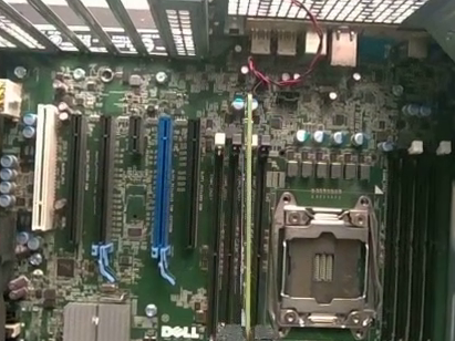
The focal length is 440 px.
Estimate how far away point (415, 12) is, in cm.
25.9
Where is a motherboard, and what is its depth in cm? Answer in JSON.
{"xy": [132, 156], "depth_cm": 31.1}
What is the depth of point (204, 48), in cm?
28.5
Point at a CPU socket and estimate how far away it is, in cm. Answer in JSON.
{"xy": [323, 280], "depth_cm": 31.0}
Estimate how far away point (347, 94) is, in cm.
31.6
